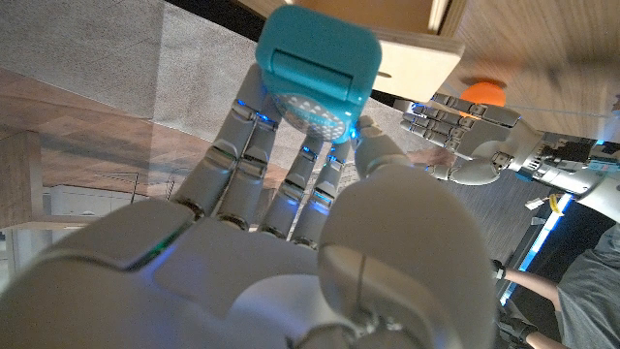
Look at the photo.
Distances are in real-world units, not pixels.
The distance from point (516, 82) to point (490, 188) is 173.3 cm.
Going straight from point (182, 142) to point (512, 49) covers 59.1 cm.
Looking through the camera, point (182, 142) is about 46.2 cm away.
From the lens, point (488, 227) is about 172.2 cm away.
